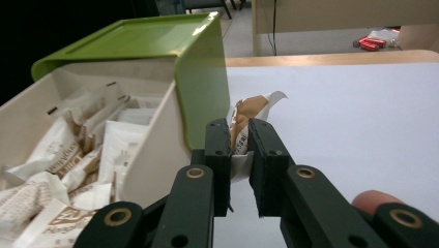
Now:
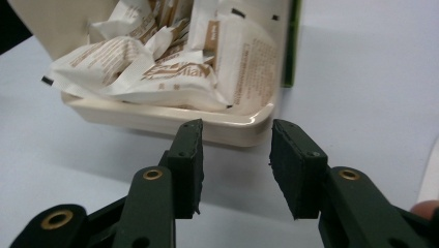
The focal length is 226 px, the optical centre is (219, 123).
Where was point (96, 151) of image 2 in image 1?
hidden
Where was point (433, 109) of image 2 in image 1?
hidden
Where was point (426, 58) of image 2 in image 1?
[309, 141]
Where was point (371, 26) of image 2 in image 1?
[280, 109]
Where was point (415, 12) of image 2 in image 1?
[312, 98]
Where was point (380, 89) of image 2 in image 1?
hidden
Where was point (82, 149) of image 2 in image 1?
hidden
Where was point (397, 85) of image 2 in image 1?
hidden
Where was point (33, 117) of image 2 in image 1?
out of view
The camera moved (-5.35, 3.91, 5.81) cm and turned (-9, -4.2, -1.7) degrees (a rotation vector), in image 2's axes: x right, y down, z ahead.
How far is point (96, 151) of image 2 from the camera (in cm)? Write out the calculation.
Same point in image 1: hidden, so can't triangulate
Estimated depth ≈ 18.1 cm
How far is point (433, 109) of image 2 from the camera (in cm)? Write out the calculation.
Same point in image 1: hidden, so can't triangulate
Estimated depth ≈ 15.4 cm
